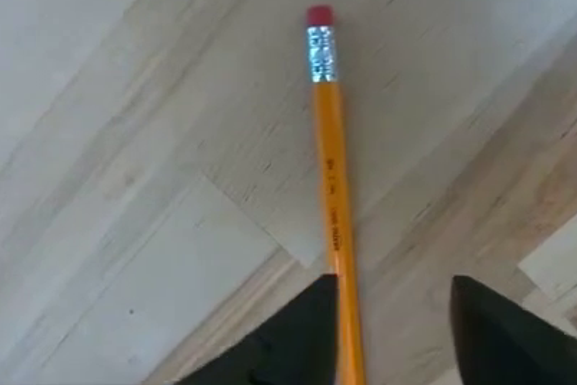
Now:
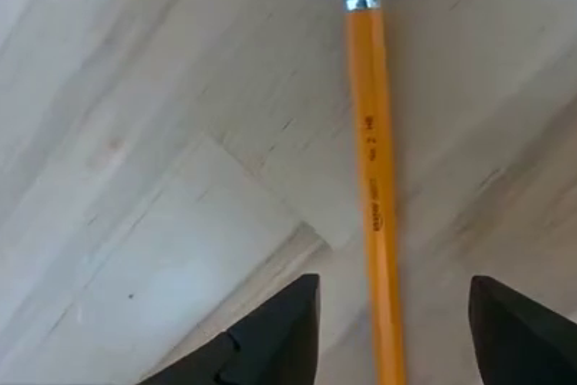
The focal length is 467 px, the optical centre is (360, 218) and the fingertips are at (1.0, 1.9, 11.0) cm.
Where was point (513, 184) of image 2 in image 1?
[442, 215]
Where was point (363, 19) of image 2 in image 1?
[325, 89]
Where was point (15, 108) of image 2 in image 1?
[52, 154]
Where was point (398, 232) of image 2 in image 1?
[354, 252]
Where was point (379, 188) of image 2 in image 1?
[338, 215]
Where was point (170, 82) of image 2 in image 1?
[177, 134]
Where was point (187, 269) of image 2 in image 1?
[183, 287]
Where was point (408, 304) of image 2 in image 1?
[364, 316]
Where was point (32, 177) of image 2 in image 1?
[59, 209]
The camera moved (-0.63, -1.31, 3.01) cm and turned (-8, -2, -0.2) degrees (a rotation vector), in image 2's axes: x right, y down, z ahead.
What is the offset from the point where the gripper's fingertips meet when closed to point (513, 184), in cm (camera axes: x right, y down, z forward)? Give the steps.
Same point in image 1: (442, 215)
Lens distortion: small
Without the rotation = (442, 215) rotated by (8, 2, 0.2) degrees = (460, 149)
Disparity in x = 460 − 513 = -53 px
Pixels from centre = 460 − 360 = 100 px
Depth = (focal length × move right − pixels from centre × move ahead) ÷ disparity = (467 × (-0.63) − 100 × 3.01) ÷ (-53) = (-294.21 − 301) ÷ (-53) = -595.21 ÷ (-53) = 11.2 cm
Right of the camera = (x − centre x) × depth ÷ focal length = (513 − 360) × 11.2 ÷ 467 = 3.7 cm
Down from the camera = (y − centre y) × depth ÷ focal length = (184 − 218) × 11.2 ÷ 467 = -0.8 cm
From the fingertips = (right, down, depth) − fingertips = (3.7, -0.8, 11.2) − (1.0, 1.9, 11.0) = (2.7, -2.7, 0.2) cm
Between the fingers? no
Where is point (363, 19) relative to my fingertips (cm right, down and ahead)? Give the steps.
Same point in image 1: (325, 89)
Lens distortion: small, but the point shifts too little to triangulate reliably
Depth ≈ 9.3 cm
Right of the camera = (x − centre x) × depth ÷ focal length = (363 − 360) × 9.3 ÷ 467 = 0.1 cm
Down from the camera = (y − centre y) × depth ÷ focal length = (19 − 218) × 9.3 ÷ 467 = -4.0 cm
From the fingertips = (right, down, depth) − fingertips = (0.1, -4.0, 9.3) − (1.0, 1.9, 11.0) = (-0.9, -5.9, -1.7) cm
Between the fingers? no
